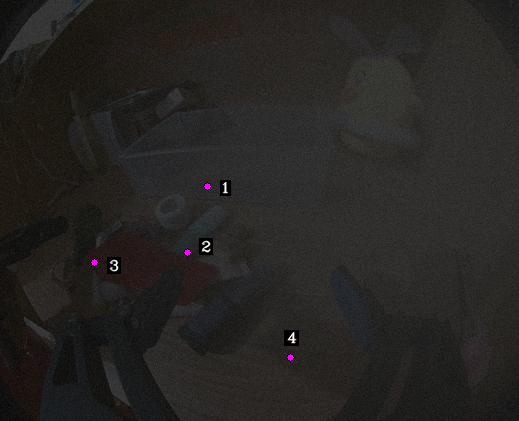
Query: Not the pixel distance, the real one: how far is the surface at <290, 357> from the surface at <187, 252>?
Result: 5.1 inches
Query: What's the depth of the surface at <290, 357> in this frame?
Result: 4.5 inches
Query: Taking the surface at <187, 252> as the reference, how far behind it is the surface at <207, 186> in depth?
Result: 1.9 inches
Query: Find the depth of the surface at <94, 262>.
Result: 5.5 inches
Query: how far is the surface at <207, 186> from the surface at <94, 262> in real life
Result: 6.0 inches
